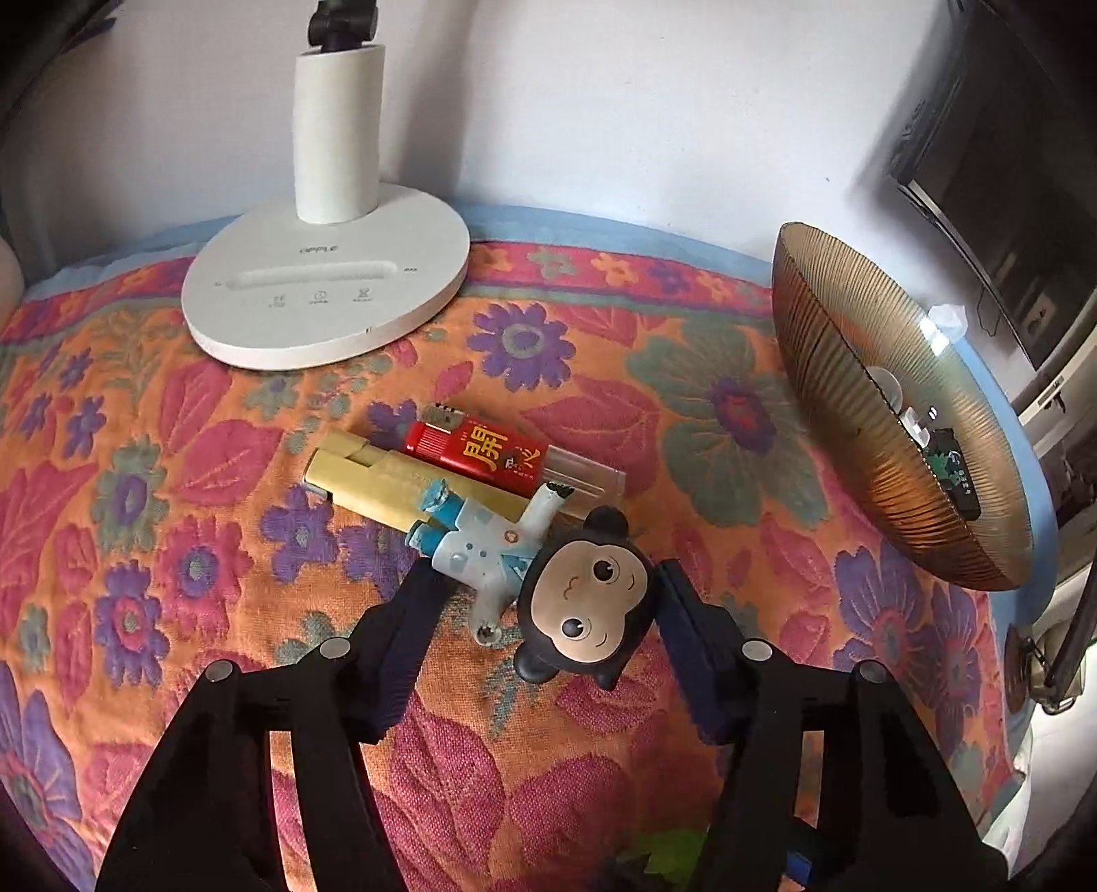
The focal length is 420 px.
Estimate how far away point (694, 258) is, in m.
0.271
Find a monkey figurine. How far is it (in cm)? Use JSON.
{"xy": [549, 584], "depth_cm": 9.8}
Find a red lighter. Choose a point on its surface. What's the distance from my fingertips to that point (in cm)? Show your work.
Where the fingertips would meet: at (542, 568), depth ≈ 13.1 cm
Red lighter: at (501, 457), depth ≈ 13.9 cm
Ahead = object depth − fingertip depth = 13.9 − 13.1 = 0.8 cm
Right of the fingertips ≈ -1.4 cm
Down from the fingertips ≈ -3.5 cm
Straight-line distance = √(ahead² + right² + down²) = √(0.8² + (-1.4)² + (-3.5)²) = 3.9 cm
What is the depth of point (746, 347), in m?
0.229
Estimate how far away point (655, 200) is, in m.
0.292
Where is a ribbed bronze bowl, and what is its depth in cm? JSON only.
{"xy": [892, 440], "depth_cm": 11.5}
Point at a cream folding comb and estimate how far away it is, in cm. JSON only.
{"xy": [384, 481], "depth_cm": 12.3}
